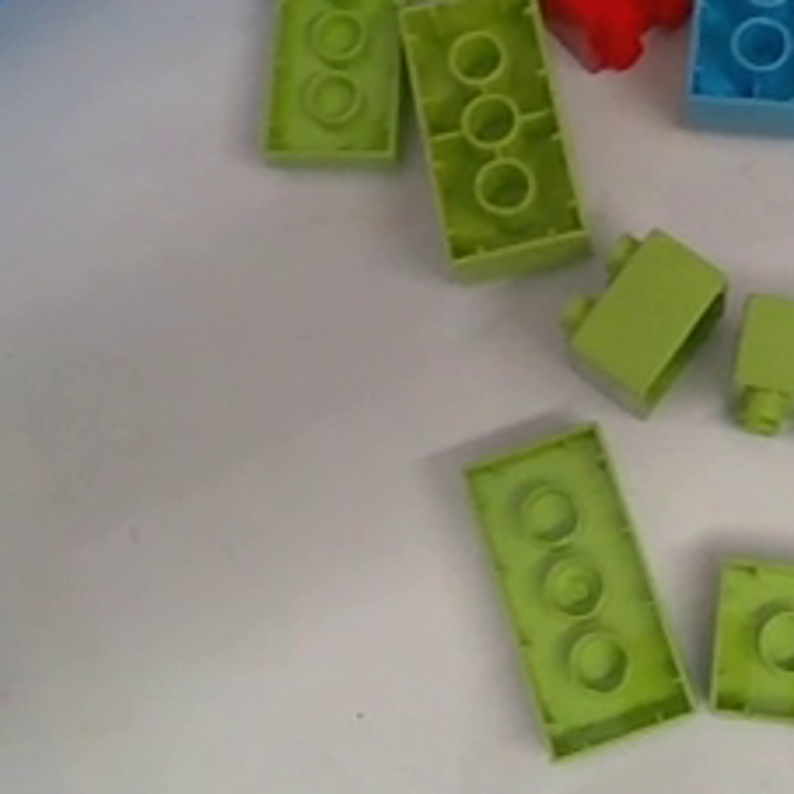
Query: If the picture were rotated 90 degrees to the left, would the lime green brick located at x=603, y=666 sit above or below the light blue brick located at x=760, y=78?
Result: below
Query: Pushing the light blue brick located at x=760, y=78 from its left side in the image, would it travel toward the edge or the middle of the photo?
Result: the edge
